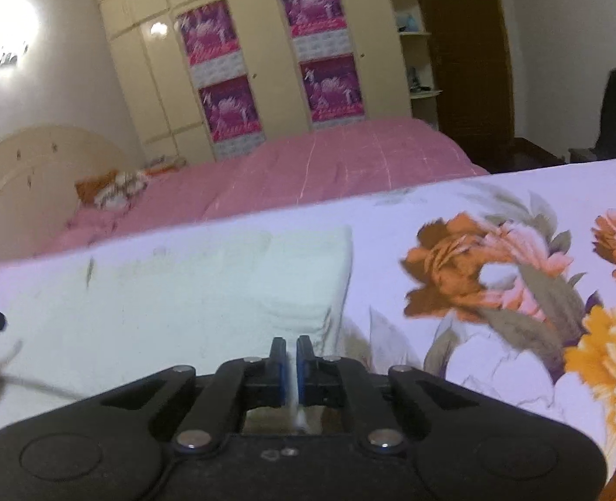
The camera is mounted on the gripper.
which one closer to camera, the surface at x=146, y=171 or the surface at x=119, y=223? Reply in plain English.
Answer: The surface at x=119, y=223 is closer to the camera.
Would you say the surface at x=412, y=106 or the surface at x=117, y=64 is farther from the camera? Reply in plain English.
Answer: The surface at x=412, y=106 is the farther one.
Quick one: depth of the surface at x=260, y=302 (meters)? Reply in plain English.
Answer: Approximately 0.2 m.
What's the additional depth of the surface at x=158, y=144 compared with the surface at x=320, y=300 (meters)? Reply in plain English.
Answer: Something like 2.1 m.
